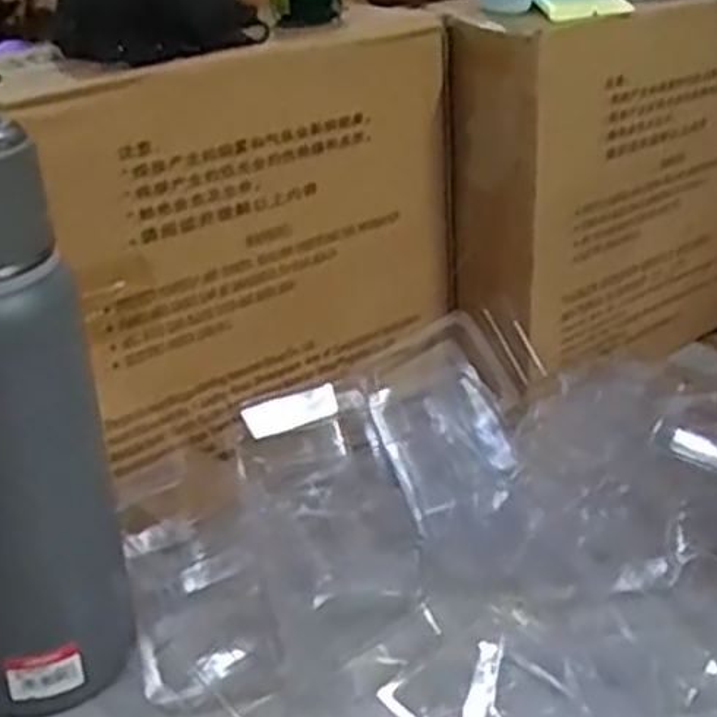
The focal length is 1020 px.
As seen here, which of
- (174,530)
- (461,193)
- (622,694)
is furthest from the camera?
(461,193)

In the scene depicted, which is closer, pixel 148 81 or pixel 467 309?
pixel 148 81

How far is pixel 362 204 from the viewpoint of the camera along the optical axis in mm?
626

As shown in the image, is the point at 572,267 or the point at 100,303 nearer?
the point at 100,303

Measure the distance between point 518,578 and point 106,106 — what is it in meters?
0.328

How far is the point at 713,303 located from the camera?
32.02 inches

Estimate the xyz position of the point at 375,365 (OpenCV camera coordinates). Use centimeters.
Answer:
(1.1, 0.4, 66.8)

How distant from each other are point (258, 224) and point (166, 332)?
0.080 metres

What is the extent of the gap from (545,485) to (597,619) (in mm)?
88

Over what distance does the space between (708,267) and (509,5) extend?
29.1 centimetres

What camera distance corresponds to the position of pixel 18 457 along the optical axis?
1.531ft

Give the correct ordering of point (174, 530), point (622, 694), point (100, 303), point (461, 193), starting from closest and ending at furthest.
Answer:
point (622, 694) → point (100, 303) → point (174, 530) → point (461, 193)

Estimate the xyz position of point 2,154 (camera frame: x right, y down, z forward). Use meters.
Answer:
(-0.137, -0.079, 0.397)

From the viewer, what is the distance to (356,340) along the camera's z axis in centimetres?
65.9

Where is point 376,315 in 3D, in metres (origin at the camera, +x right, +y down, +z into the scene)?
(0.012, -0.028, 0.664)

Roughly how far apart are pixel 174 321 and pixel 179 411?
57 millimetres

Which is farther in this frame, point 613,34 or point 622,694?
point 613,34

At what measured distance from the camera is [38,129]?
18.66 inches

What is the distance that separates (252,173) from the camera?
56.3cm

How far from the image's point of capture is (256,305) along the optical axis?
1.957ft

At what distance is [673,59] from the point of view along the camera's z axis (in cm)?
65.5

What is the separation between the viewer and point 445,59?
0.625m

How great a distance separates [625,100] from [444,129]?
11.9 centimetres
